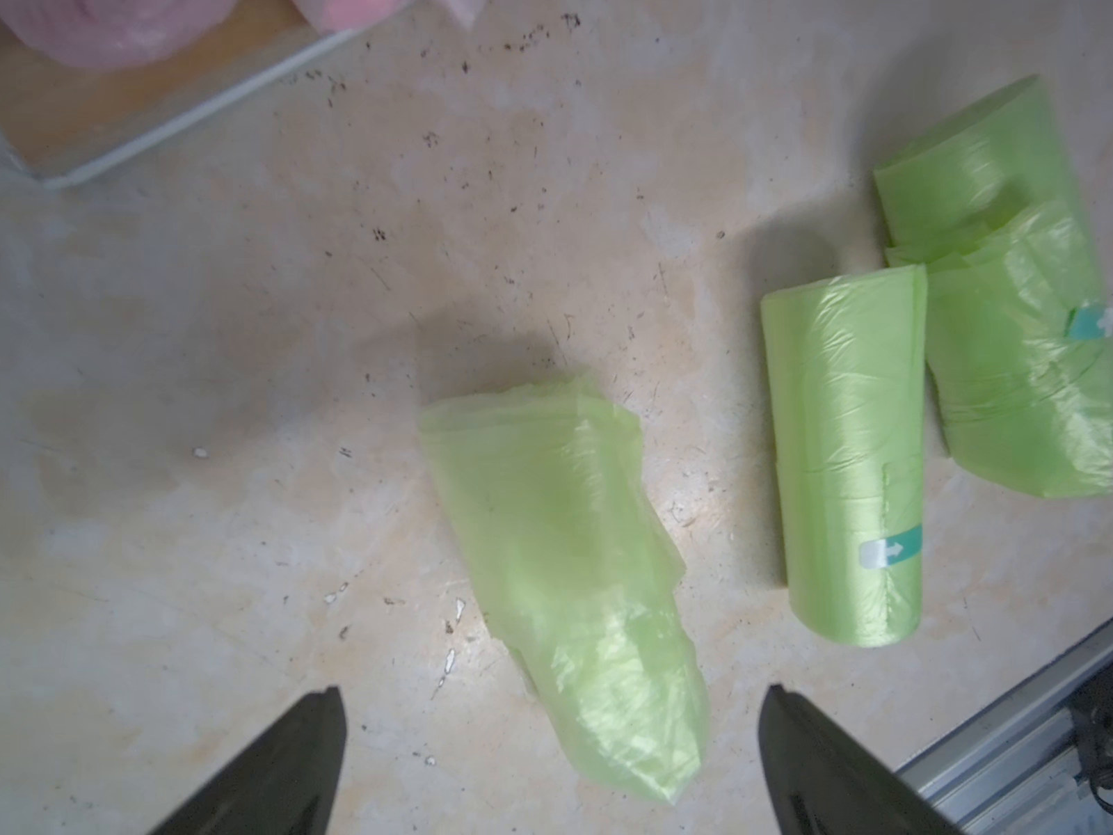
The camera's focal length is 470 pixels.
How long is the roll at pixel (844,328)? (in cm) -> My estimate is 12.4 centimetres.
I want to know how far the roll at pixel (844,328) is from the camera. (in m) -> Maybe 0.153 metres.
